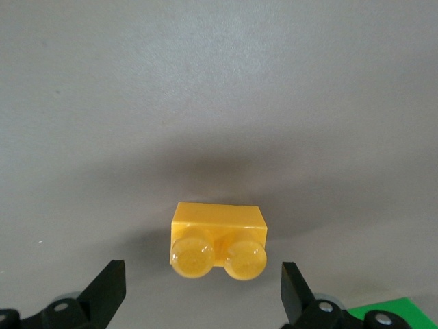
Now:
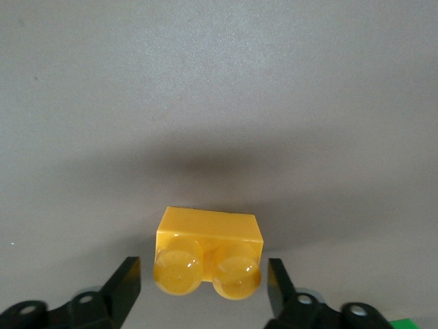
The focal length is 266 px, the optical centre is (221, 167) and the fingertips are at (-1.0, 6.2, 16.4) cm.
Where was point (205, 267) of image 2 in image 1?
[216, 253]
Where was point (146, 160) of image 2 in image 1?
[157, 160]
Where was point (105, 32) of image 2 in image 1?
[117, 48]
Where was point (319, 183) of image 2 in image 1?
[317, 174]
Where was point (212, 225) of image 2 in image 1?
[220, 216]
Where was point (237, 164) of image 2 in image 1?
[240, 160]
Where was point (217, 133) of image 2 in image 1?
[221, 133]
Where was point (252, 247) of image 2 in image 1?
[257, 233]
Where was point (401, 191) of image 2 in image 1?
[396, 180]
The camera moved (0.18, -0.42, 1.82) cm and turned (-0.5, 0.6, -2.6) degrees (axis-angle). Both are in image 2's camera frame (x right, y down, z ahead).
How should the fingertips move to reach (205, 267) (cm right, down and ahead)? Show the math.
In image 1: (216, 253)
Lens distortion: small
Without the rotation = (216, 253) rotated by (0.5, -0.6, 2.6) degrees = (209, 250)
Parallax in y = 250 - 267 = -17 px
Pixels from centre = 250 - 167 = 83 px
Depth = (focal length * move down - pixels from centre * move ahead) / parallax = (266 * (-0.42) - 83 * 1.82) / (-17) = (-111.72 - 151.06) / (-17) = -262.78 / (-17) = 15.5 cm
Right of the camera = (x - centre x) * depth / focal length = (205 - 221) * 15.5 / 266 = -0.9 cm
Down from the camera = (y - centre y) * depth / focal length = (267 - 167) * 15.5 / 266 = 5.8 cm
From the fingertips = (right, down, depth) - fingertips = (-0.9, 5.8, 15.5) - (-1.0, 6.2, 16.4) = (0.1, -0.4, -0.9) cm
Between the fingers? yes
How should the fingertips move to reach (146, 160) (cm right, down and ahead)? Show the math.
In image 1: (157, 160)
Lens distortion: small
Without the rotation = (157, 160) rotated by (0.5, -0.6, 2.6) degrees = (154, 155)
Parallax in x = 154 - 146 = 8 px, too small to triangulate
Estimated depth: about 17.5 cm
Right of the camera = (x - centre x) * depth / focal length = (146 - 221) * 17.5 / 266 = -4.9 cm
Down from the camera = (y - centre y) * depth / focal length = (160 - 167) * 17.5 / 266 = -0.5 cm
From the fingertips = (right, down, depth) - fingertips = (-4.9, -0.5, 17.5) - (-1.0, 6.2, 16.4) = (-3.9, -6.7, 1.1) cm
Between the fingers? no
